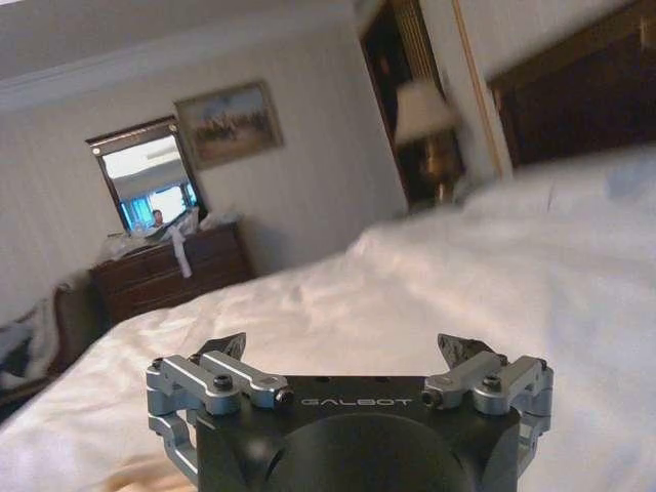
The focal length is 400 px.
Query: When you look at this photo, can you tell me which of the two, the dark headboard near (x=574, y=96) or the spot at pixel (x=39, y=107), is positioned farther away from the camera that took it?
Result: The spot at pixel (x=39, y=107) is the farther one.
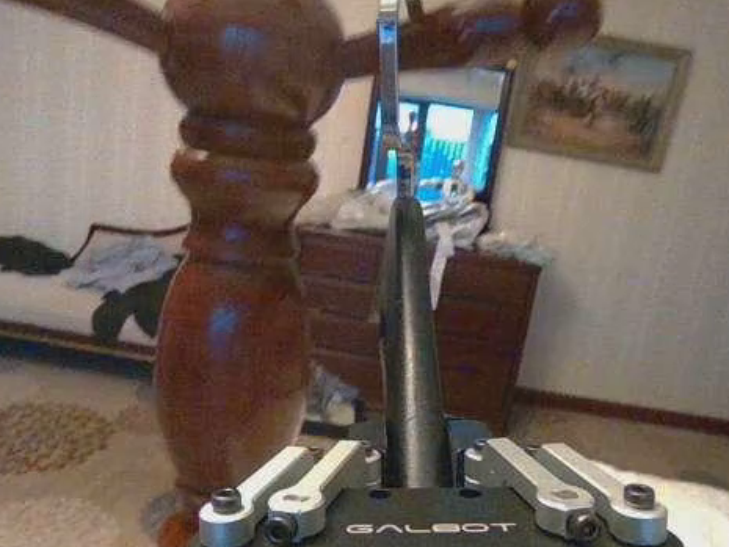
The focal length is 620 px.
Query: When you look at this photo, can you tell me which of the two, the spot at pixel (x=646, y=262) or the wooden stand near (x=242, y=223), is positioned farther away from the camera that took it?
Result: The spot at pixel (x=646, y=262) is the farther one.
